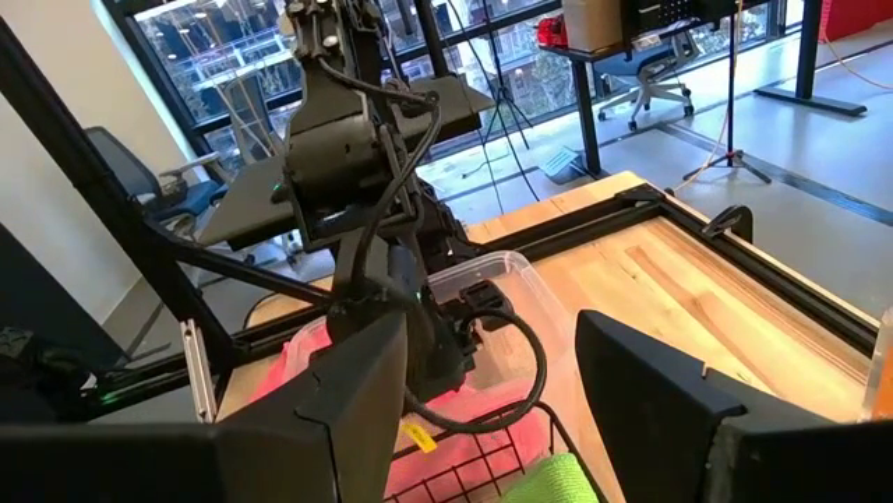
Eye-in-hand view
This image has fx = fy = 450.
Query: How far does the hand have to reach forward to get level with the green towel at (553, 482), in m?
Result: 0.113
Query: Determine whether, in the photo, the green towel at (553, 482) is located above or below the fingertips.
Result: below
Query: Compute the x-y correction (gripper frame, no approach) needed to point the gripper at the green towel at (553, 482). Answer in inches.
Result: 1.9 right, 6.8 down
